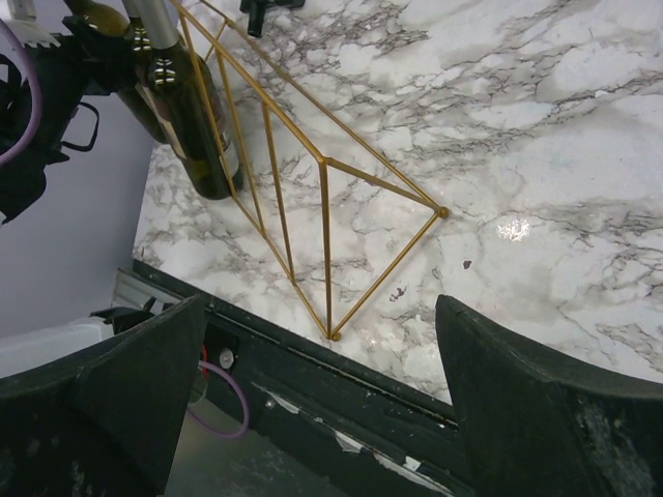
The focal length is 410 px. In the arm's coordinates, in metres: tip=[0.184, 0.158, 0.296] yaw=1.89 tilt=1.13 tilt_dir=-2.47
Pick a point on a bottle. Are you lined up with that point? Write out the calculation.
Bottle: at (171, 71)
Where the gripper would land if lowered vertically: (513, 305)
Error right in the picture ≈ -0.290 m
Error up in the picture ≈ 0.260 m
Picture right, in the arm's axes = (cos(yaw), sin(yaw)) = (cos(1.89), sin(1.89)) = (-0.314, 0.949)
Picture up, in the arm's axes = (-sin(yaw), cos(yaw)) = (-0.949, -0.314)
Move = error right × picture right + error up × picture up = -0.290 × (-0.314, 0.949) + 0.260 × (-0.949, -0.314) = (-0.156, -0.357) m
New position = tip + move = (0.184, 0.158) + (-0.156, -0.357) = (0.028, -0.199) m
Length of the move = √((-0.156)² + (-0.357)²) = 0.390 m
Lined up (within 0.02 m)? 0.390 ≥ 0.02, so no
